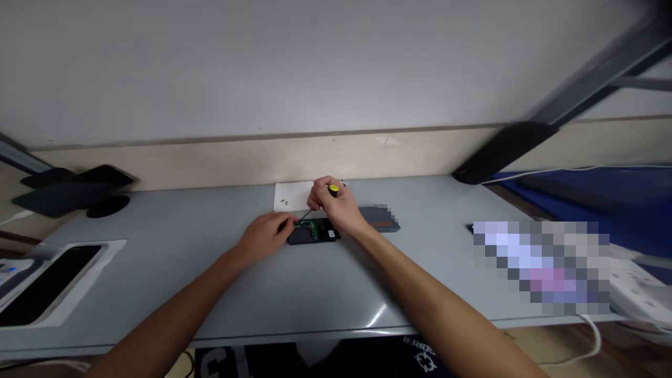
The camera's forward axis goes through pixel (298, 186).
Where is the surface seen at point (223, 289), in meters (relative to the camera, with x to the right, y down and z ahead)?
(-0.120, 0.218, 0.261)

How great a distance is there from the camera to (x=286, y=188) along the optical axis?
46.1 cm

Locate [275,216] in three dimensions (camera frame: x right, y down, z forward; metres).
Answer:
(-0.047, 0.081, 0.330)

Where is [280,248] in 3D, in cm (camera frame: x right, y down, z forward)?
(-3.4, 15.6, 30.6)

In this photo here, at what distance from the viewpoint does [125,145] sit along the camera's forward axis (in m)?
0.386

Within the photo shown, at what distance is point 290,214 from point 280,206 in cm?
7.3

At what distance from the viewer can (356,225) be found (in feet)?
0.823

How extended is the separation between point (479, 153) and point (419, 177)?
0.474 feet

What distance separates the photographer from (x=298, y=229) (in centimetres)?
35.4

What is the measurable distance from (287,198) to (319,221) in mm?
117

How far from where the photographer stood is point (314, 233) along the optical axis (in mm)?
344

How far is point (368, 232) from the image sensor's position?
249mm

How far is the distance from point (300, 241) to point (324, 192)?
16.2 centimetres

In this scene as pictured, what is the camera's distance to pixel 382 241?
0.806ft

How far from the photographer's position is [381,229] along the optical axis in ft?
1.104

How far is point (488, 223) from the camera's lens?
0.319 meters

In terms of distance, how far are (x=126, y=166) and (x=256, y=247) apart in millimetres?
430

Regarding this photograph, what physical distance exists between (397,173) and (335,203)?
1.090ft
